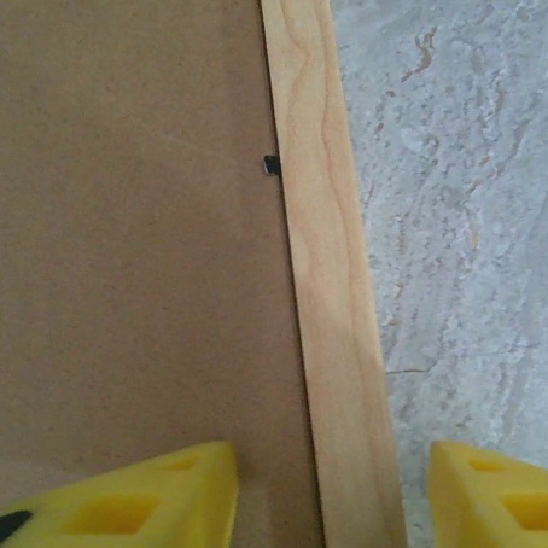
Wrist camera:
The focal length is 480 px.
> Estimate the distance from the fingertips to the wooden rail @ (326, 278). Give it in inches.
1.5
